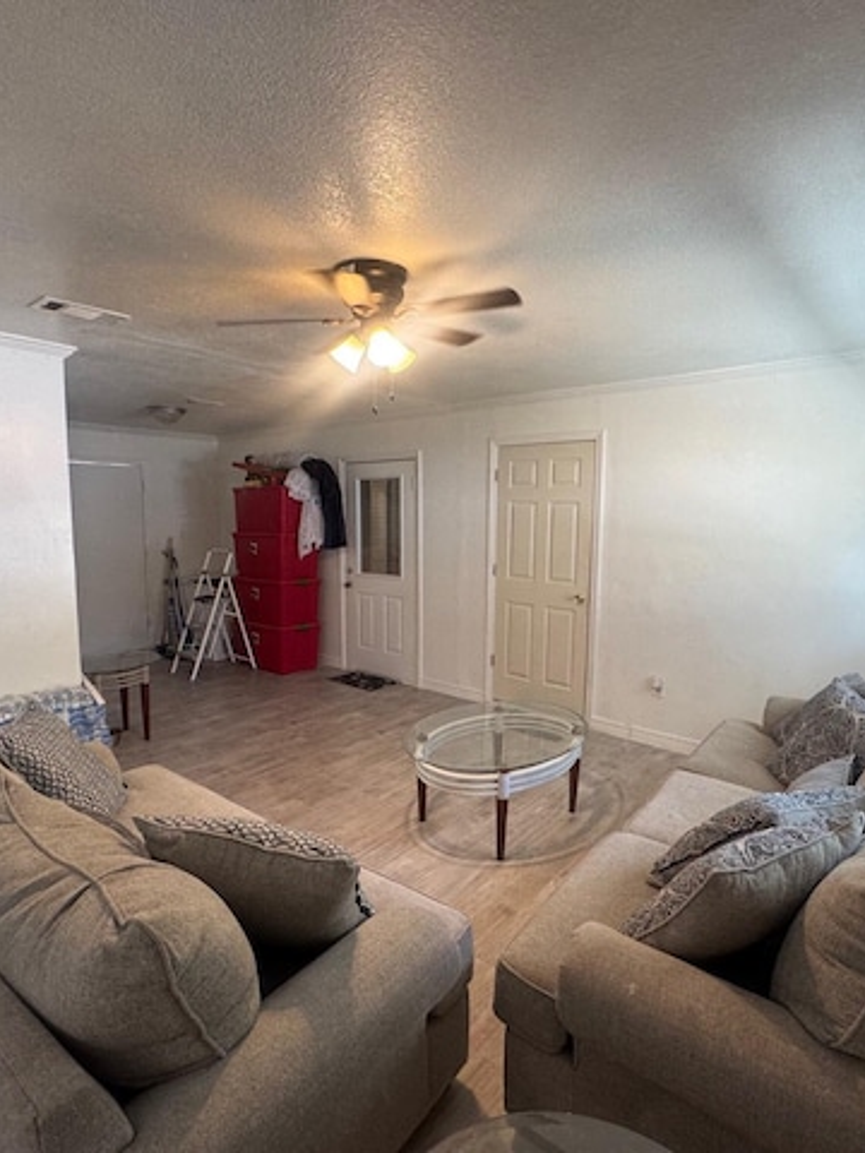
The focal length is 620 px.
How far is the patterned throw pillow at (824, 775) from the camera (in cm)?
192.7
